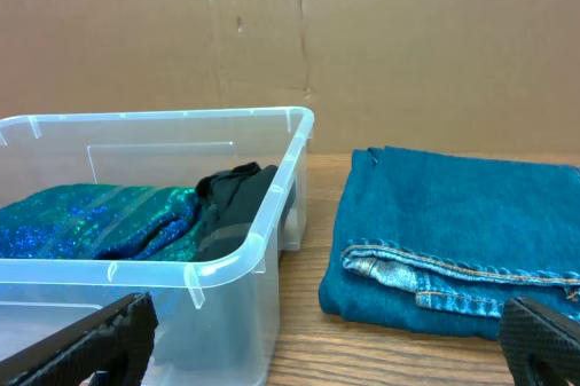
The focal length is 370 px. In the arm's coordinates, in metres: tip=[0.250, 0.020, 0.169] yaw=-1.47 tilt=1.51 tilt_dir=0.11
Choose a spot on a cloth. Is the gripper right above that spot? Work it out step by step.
Cloth: at (465, 233)
Where the gripper would land: below the picture
Gap right in the picture: about 0.118 m
Gap up in the picture: about 0.210 m
Picture right, in the arm's axes = (cos(yaw), sin(yaw)) = (cos(-1.47), sin(-1.47)) = (0.101, -0.995)
Picture up, in the arm's axes = (-sin(yaw), cos(yaw)) = (0.995, 0.101)
Move = gap right * picture right + gap up * picture up = 0.118 * (0.101, -0.995) + 0.210 * (0.995, 0.101) = (0.221, -0.096) m
New position = tip + move = (0.250, 0.020) + (0.221, -0.096) = (0.471, -0.076) m
Distance to move = sqrt(0.221^2 + (-0.096)^2) = 0.241 m
Lined up (within 0.02 m)? 0.241 >= 0.02, so no
